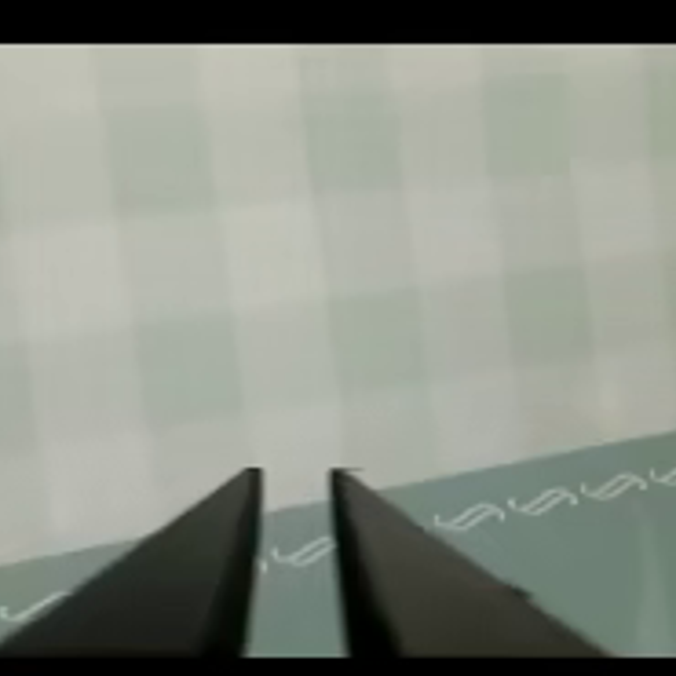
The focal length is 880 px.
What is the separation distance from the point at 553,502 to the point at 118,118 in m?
0.237

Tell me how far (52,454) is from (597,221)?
0.245 metres

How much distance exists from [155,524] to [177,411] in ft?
0.144

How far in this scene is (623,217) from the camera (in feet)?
1.272

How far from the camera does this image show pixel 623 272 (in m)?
0.388

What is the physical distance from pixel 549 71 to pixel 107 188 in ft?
0.627

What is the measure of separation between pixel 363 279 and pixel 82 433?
12.5cm

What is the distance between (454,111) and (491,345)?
0.098 metres

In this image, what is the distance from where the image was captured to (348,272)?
35.3 cm

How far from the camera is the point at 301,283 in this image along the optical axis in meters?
0.348

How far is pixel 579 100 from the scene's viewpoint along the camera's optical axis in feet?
1.252

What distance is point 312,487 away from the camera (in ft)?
1.140

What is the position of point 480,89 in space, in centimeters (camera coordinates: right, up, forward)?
(5.9, 10.3, 36.9)

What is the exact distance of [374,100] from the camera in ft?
1.168

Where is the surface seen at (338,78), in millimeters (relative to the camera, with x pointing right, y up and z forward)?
(0, 103, 352)

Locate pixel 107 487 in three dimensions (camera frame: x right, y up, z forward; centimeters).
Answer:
(-8.6, -5.6, 32.5)

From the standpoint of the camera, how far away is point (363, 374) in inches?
13.95

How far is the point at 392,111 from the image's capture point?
0.358 m
